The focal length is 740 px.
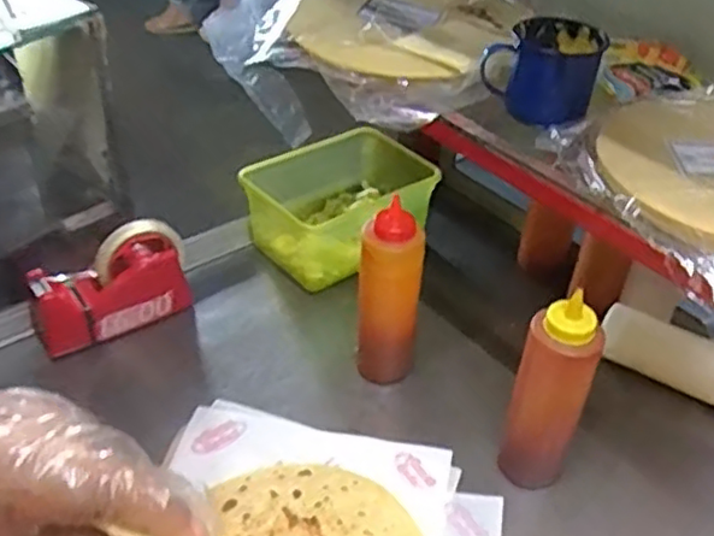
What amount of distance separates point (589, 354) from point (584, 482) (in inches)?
6.57

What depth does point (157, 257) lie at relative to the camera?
0.81m

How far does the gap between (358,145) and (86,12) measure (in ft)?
4.16

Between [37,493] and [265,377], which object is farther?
[265,377]

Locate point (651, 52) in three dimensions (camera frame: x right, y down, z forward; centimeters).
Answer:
(28.0, -20.4, 70.2)

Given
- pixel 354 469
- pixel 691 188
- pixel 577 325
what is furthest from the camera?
pixel 354 469

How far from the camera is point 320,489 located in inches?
26.19

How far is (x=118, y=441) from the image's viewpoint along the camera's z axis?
11.37 inches

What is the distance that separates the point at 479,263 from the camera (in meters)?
0.94

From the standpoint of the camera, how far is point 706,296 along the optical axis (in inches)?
18.29

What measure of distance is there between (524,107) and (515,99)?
0.01 metres

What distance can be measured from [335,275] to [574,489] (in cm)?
37.6

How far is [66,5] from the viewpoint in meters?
1.86

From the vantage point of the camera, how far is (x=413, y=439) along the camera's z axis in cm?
71.6

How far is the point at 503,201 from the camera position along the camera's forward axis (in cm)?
117.6

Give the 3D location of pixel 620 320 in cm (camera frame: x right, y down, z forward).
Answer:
(28.9, 5.8, 80.4)

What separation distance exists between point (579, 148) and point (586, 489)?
0.32m

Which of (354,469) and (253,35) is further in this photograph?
(253,35)

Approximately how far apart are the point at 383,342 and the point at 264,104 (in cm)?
26.4

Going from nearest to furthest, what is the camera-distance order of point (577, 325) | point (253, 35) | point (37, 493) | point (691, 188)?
point (37, 493) → point (691, 188) → point (577, 325) → point (253, 35)

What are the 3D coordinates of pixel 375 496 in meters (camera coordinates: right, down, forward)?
(0.016, 0.205, 0.659)

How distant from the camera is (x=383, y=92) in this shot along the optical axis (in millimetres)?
661

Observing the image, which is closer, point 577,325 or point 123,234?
point 577,325
